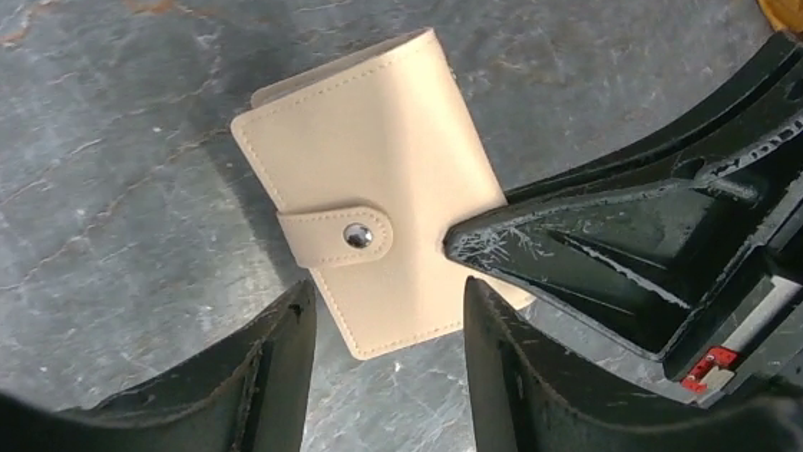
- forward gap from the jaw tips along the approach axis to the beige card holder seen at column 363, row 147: 0.058 meters
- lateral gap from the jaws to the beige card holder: Left: 0.008 meters
